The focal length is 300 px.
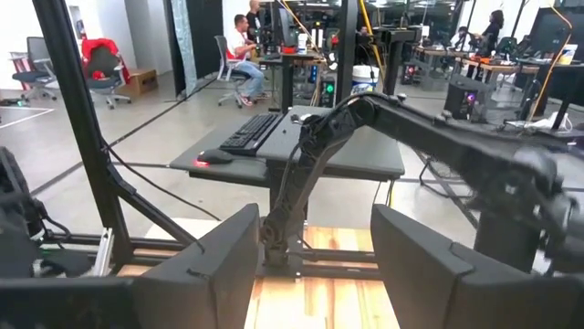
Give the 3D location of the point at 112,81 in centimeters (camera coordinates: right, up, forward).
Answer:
(-284.5, 136.3, 471.9)

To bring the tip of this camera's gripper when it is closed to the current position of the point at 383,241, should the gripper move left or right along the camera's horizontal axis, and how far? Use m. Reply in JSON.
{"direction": "right", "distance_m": 0.019}

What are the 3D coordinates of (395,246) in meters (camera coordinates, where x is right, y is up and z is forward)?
(0.031, -0.023, 0.085)

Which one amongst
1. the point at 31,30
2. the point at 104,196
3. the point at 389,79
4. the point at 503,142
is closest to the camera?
the point at 503,142

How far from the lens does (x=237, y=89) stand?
4936mm

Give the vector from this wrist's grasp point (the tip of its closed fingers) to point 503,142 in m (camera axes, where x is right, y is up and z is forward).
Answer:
(0.217, 0.044, 0.200)

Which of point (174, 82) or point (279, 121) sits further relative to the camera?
point (174, 82)

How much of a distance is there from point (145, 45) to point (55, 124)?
2302mm

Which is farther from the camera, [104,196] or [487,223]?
[104,196]

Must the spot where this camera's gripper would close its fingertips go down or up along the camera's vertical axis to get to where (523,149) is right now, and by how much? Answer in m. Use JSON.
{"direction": "up", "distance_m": 0.036}

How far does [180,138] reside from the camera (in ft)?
12.087

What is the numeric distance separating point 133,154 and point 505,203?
3.505 metres

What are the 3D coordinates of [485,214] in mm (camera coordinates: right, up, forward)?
(218, -53, 324)

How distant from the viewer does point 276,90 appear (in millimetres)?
4850

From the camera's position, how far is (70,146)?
333.6 cm

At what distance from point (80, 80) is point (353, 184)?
243.8cm

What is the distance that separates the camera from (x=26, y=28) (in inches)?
175.38

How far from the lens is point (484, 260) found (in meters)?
0.064

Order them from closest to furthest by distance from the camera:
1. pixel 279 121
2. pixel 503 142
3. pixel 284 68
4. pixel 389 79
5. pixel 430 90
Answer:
1. pixel 503 142
2. pixel 389 79
3. pixel 279 121
4. pixel 284 68
5. pixel 430 90

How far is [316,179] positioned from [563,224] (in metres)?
0.328

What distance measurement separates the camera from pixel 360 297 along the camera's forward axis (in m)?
0.631

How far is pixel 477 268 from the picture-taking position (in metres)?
0.061

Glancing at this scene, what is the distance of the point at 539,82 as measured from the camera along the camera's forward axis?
3.700m

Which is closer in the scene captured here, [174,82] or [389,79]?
[389,79]

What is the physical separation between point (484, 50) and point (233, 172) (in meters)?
5.385

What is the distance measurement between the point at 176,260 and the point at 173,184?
111.88 inches

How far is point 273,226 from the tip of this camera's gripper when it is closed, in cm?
51.5
